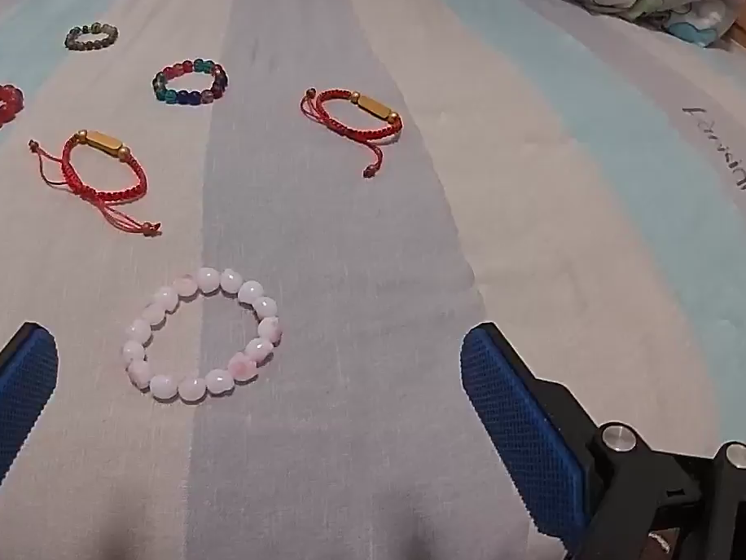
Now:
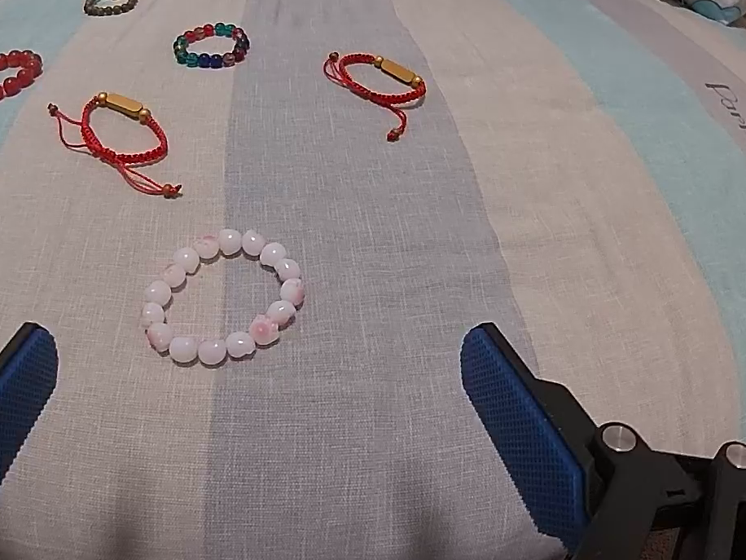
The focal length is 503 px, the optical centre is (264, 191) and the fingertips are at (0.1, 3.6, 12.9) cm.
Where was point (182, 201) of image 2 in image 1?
[161, 240]
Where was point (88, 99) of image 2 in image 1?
[68, 136]
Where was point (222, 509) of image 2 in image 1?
[204, 542]
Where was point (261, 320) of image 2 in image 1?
[240, 358]
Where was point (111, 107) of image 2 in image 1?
[92, 144]
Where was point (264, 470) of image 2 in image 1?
[244, 505]
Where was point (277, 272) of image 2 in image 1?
[255, 310]
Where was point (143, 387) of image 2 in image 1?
[124, 425]
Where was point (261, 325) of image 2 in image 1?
[240, 362]
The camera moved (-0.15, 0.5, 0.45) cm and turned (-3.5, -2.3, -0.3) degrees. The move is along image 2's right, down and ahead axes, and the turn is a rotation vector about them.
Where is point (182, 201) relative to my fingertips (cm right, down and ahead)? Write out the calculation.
Match in image 1: (161, 240)
Lens distortion: small
Corrected for the turn = (161, 240) rotated by (3.5, 2.3, 0.3) degrees = (182, 208)
Disparity in y = 208 - 201 = 7 px, too small to triangulate
Estimated depth ≈ 26.9 cm
Right of the camera = (x - centre x) · depth / focal length = (182 - 264) · 26.9 / 503 = -4.4 cm
Down from the camera = (y - centre y) · depth / focal length = (201 - 191) · 26.9 / 503 = 0.5 cm
From the fingertips = (right, down, depth) - fingertips = (-4.4, 0.5, 26.9) - (0.1, 3.6, 12.9) = (-4.5, -3.1, 14.0) cm
Between the fingers? no
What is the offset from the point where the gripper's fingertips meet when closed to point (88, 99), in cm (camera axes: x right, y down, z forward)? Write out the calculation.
Match in image 1: (68, 136)
Lens distortion: small
Corrected for the turn = (68, 136) rotated by (3.5, 2.3, 0.3) degrees = (90, 105)
Disparity in y = 105 - 99 = 6 px, too small to triangulate
Estimated depth ≈ 33.5 cm
Right of the camera ≈ -12.4 cm
Down from the camera ≈ -6.4 cm
From the fingertips = (right, down, depth) - fingertips = (-12.4, -6.4, 33.5) - (0.1, 3.6, 12.9) = (-12.5, -10.0, 20.6) cm
Between the fingers? no
